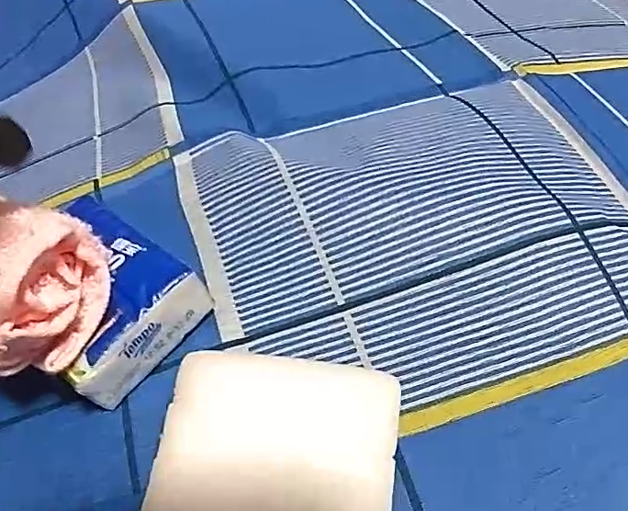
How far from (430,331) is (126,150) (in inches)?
6.84

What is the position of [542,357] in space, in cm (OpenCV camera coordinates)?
(7.4, 2.9, 17.0)

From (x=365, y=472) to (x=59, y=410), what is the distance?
4.70 inches

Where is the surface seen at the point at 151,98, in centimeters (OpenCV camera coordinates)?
(-8.4, -8.9, 29.4)

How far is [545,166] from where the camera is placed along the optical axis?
22.7 centimetres

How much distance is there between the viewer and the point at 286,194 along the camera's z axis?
0.227 m

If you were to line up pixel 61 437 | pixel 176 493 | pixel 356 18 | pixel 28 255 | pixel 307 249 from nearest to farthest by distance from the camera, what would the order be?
pixel 176 493
pixel 28 255
pixel 61 437
pixel 307 249
pixel 356 18

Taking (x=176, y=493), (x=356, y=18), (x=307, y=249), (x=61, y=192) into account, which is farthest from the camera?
(x=356, y=18)

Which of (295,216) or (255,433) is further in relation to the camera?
(295,216)

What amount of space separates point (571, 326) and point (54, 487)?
7.15 inches

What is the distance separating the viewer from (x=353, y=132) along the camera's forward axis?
0.822ft

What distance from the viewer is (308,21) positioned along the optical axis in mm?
322

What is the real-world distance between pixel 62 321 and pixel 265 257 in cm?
8.0

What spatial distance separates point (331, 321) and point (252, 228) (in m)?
0.054

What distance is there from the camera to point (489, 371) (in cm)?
16.9

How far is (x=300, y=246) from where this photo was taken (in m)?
0.210

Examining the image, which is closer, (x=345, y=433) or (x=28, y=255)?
(x=345, y=433)

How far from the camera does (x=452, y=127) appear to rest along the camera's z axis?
24.8cm

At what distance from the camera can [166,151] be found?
26.0cm

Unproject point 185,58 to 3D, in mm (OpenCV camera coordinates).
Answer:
(-67, -115, 303)

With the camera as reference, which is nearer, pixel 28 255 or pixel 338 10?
pixel 28 255

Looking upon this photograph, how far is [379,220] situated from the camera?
0.699ft

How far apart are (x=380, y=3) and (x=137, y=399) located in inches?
11.24
